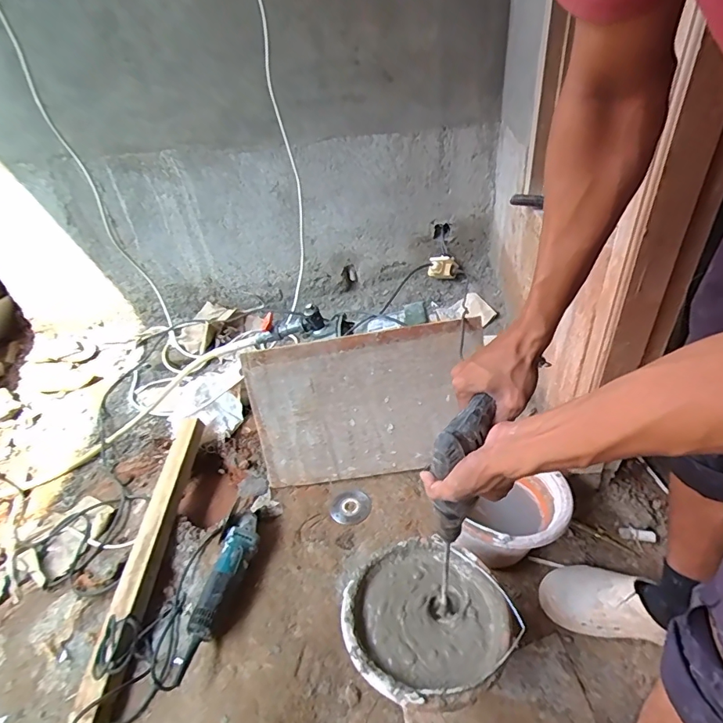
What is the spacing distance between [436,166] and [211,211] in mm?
734

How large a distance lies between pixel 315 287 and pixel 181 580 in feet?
3.395

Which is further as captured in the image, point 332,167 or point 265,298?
point 265,298

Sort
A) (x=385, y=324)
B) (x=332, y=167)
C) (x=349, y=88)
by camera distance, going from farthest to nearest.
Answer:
(x=332, y=167), (x=349, y=88), (x=385, y=324)

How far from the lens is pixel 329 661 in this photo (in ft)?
2.550

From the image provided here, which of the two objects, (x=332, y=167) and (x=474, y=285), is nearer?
(x=332, y=167)

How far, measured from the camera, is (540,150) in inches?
41.28

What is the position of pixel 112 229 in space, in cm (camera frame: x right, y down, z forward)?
(-81.8, -43.3, 144.9)

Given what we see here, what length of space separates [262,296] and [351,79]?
76.0cm

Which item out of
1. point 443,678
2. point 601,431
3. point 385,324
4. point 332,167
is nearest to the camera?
point 601,431

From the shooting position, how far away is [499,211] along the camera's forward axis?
1398 mm

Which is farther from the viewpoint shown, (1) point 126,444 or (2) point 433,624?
(1) point 126,444

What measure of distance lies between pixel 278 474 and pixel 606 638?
0.731 meters

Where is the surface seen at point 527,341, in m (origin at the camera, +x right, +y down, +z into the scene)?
(0.178, -0.021, 0.472)

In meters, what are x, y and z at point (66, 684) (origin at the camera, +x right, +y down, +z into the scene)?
(-0.533, 0.582, 0.796)

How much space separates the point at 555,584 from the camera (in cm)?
81.8

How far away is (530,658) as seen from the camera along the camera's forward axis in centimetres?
76.8

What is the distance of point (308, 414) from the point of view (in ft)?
3.360

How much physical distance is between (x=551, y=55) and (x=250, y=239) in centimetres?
99.4

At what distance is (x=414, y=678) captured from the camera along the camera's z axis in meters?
0.641

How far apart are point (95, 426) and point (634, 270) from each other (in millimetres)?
1450

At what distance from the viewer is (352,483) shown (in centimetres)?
106.4

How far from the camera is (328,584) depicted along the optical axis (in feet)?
2.858
